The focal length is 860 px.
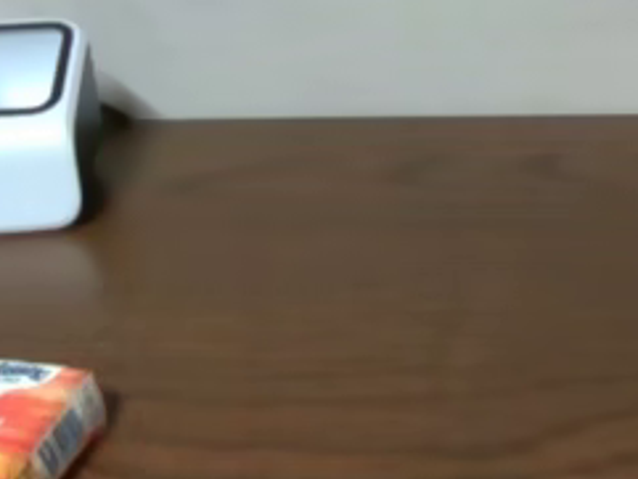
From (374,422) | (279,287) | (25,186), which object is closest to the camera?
(374,422)

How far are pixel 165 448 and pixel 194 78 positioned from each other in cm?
33.8

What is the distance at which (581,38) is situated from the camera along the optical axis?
58.1cm

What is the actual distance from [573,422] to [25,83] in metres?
0.358

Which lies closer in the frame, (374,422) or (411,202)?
(374,422)

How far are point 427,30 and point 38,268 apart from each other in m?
0.299

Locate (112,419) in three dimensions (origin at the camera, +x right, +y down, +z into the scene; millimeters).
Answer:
(-85, 75, 364)

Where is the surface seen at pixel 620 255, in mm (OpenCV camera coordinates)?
(161, 8, 444)

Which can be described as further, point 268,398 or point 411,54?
point 411,54

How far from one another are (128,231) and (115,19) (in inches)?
7.15

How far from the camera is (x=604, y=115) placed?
0.606 metres

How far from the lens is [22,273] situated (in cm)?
46.6

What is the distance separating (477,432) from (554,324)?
3.32 inches

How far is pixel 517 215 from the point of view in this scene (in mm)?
487

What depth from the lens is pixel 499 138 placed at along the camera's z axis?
0.579 m

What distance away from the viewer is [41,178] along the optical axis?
480mm

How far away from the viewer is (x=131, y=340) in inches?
16.09

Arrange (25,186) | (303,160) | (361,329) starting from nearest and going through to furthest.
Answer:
(361,329) < (25,186) < (303,160)

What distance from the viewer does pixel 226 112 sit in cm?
63.2

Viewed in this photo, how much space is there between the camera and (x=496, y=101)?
24.02 inches

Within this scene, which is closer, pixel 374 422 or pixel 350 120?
pixel 374 422

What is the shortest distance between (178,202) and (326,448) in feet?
0.754

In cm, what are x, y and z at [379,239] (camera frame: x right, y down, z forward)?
(3.4, 0.0, 47.3)
